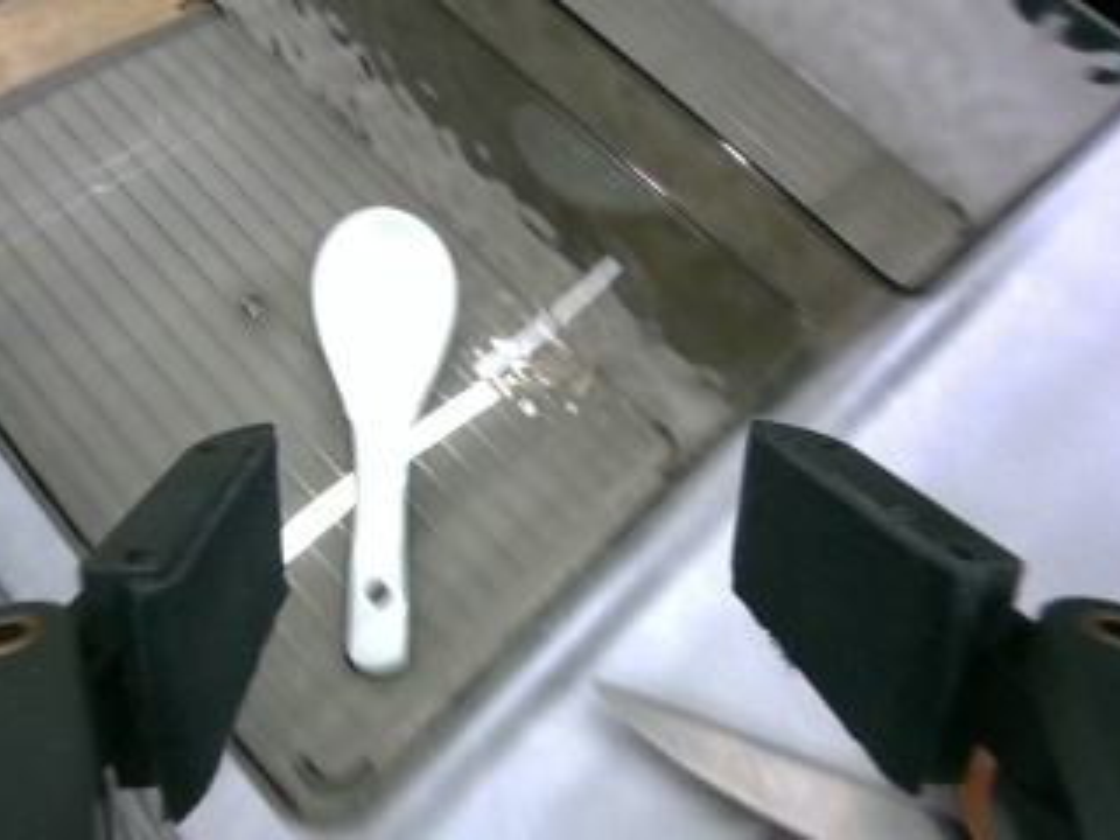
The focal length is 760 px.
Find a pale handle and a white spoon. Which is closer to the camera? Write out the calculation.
Pale handle: pixel (376, 645), depth: about 20.0 cm
White spoon: pixel (383, 271), depth: about 23.1 cm
Comparison: 20.0 < 23.1
Answer: pale handle
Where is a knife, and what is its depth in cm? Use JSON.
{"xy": [820, 803], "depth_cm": 19.7}
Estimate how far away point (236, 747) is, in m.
0.196
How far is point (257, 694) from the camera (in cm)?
20.0
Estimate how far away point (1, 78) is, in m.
0.263
